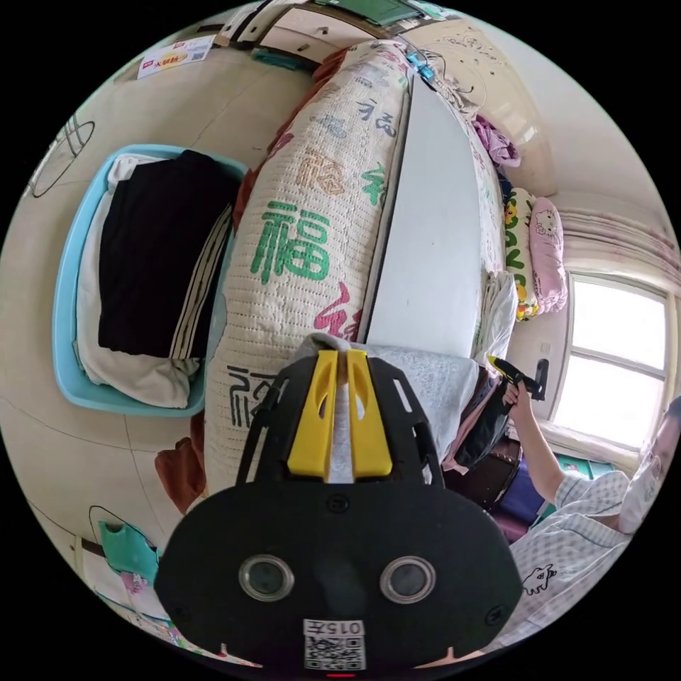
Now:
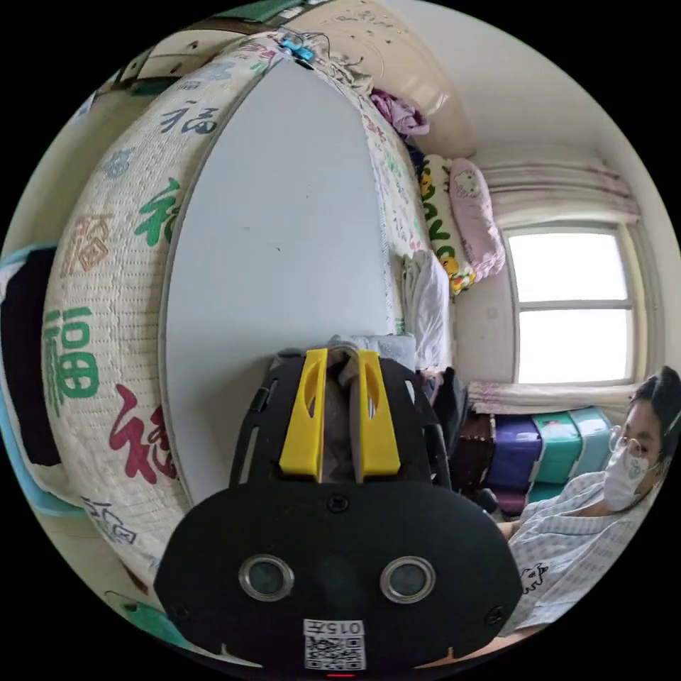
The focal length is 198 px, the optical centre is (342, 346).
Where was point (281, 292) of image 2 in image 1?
[433, 271]
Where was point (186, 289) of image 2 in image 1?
[397, 245]
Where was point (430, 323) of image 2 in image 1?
[500, 332]
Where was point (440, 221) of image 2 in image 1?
[517, 251]
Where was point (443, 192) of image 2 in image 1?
[524, 225]
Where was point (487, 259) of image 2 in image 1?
[552, 295]
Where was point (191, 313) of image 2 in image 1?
[397, 260]
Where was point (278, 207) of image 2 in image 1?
[435, 214]
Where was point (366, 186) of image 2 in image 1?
[474, 210]
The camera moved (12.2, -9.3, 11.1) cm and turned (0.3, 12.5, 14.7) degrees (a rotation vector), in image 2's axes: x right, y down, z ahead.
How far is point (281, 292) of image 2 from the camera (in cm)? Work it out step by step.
In image 1: (433, 271)
Lens distortion: too large to triangulate
Depth by eye ≈ 22.3 cm
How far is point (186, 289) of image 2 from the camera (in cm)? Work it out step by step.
In image 1: (397, 245)
Lens distortion: too large to triangulate
Depth by eye ≈ 14.0 cm
